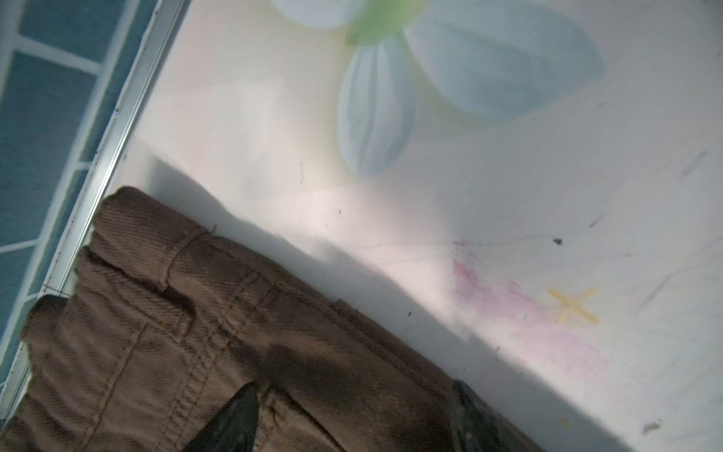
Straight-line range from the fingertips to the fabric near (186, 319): 7.2 cm.
